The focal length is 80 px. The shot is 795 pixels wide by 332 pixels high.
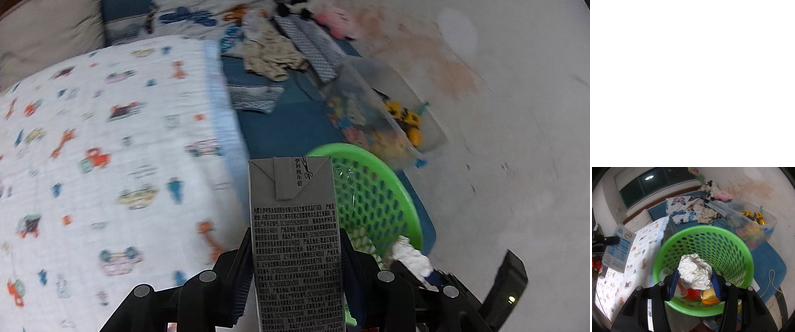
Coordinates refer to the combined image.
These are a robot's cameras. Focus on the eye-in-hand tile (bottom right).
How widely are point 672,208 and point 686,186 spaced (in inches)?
39.55

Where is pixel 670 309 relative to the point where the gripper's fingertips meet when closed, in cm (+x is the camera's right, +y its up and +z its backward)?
(-5.9, -11.4, -1.5)

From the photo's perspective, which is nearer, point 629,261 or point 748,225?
point 629,261

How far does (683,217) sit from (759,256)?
3.171 feet

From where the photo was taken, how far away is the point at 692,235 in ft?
0.949

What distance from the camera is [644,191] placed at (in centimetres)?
128.5

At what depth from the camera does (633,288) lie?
17.5cm

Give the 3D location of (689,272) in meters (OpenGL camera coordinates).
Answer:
(-0.006, -0.029, -0.093)

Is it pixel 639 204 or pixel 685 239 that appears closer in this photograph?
pixel 685 239

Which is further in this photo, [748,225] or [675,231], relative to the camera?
[675,231]

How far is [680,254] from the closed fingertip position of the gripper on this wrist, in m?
0.183

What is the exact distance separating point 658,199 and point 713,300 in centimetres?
165.0

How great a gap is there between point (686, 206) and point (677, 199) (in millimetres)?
199

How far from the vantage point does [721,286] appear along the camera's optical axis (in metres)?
0.071

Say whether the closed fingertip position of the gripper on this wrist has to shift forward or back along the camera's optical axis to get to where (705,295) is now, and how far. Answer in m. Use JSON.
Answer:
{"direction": "forward", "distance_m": 0.034}

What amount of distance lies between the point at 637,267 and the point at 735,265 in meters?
0.361

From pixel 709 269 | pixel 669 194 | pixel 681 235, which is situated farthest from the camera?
pixel 669 194

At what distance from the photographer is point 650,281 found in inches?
7.27

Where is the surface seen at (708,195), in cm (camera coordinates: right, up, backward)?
(21.9, 82.3, -99.0)

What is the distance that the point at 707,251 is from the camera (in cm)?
34.5

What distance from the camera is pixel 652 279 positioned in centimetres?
18.6

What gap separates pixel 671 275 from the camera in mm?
92

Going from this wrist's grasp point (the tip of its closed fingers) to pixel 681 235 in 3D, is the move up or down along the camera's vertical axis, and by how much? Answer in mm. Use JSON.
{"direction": "up", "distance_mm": 84}

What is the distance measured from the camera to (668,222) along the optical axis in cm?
44.5

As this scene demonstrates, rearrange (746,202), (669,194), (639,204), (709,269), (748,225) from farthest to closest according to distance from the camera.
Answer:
(639,204), (669,194), (746,202), (748,225), (709,269)

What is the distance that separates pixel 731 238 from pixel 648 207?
1.609 m

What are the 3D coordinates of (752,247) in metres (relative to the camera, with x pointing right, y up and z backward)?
(0.436, 0.010, -0.463)
